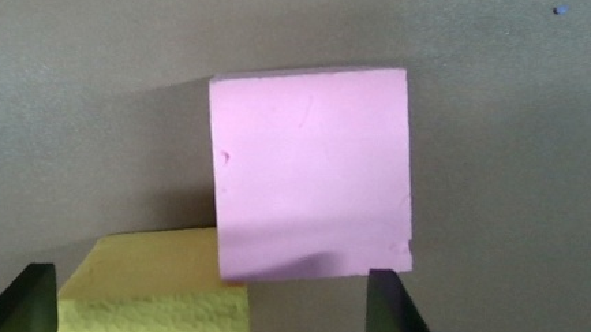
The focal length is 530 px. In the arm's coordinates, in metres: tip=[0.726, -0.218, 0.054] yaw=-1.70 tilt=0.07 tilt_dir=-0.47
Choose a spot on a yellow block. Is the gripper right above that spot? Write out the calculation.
Yellow block: at (157, 328)
Going straight down, the gripper lands at: (212, 296)
Offset right in the picture ≈ -0.016 m
Offset up in the picture ≈ -0.008 m
Picture right, in the arm's axes = (cos(yaw), sin(yaw)) = (cos(-1.70), sin(-1.70)) = (-0.129, -0.992)
Picture up, in the arm's axes = (-sin(yaw), cos(yaw)) = (0.992, -0.129)
Move = offset right × picture right + offset up × picture up = -0.016 × (-0.129, -0.992) + (-0.008) × (0.992, -0.129) = (-0.006, 0.017) m
Goal = tip + move = (0.726, -0.218) + (-0.006, 0.017) = (0.720, -0.201) m
Distance to move = √((-0.006)² + 0.017²) = 0.018 m
Lined up (within 0.02 m)? 0.018 < 0.02, so yes
